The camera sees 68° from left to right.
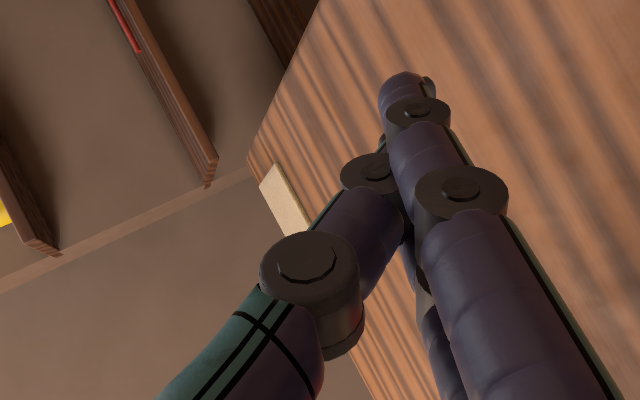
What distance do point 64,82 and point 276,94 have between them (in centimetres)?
88.7

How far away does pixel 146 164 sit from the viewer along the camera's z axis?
132.8cm

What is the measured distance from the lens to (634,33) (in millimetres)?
255

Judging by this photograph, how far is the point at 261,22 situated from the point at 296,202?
0.899 metres

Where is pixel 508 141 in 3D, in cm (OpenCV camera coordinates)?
(14.4, -4.5, 36.4)

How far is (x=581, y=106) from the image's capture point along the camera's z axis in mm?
300

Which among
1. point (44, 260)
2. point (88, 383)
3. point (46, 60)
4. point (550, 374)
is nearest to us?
point (550, 374)

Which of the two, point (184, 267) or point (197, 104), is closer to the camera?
point (197, 104)

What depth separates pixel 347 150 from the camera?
0.598m

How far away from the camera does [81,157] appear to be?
128.3cm

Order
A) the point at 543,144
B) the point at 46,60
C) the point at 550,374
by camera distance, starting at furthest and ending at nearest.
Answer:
the point at 46,60 → the point at 543,144 → the point at 550,374

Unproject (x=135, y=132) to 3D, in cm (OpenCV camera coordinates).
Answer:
(-51.8, -19.0, 133.9)

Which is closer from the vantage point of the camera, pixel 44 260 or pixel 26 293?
pixel 44 260

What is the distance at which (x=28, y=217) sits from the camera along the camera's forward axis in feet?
3.385

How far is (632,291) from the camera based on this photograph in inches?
12.93

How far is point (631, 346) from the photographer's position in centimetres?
35.1

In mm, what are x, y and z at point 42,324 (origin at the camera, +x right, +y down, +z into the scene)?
(-844, 378, 1448)

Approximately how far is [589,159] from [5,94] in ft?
4.625

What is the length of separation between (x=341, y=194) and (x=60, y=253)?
1.360 metres

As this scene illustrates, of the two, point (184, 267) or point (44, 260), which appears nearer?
point (44, 260)

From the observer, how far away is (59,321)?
1463 millimetres

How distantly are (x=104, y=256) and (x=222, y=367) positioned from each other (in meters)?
1.647

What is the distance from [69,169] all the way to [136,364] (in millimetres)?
648
